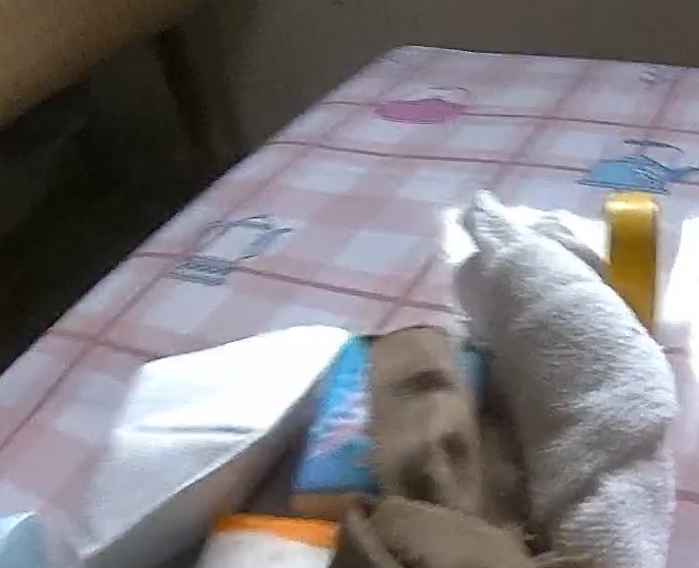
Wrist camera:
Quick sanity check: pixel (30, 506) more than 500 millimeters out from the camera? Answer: No.
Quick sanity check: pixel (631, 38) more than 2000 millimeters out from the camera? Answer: No.
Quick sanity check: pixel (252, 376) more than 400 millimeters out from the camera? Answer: No.
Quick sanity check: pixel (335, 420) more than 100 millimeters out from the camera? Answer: Yes.
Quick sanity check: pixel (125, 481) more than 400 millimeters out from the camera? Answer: No.
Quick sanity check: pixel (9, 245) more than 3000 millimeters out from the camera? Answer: No.
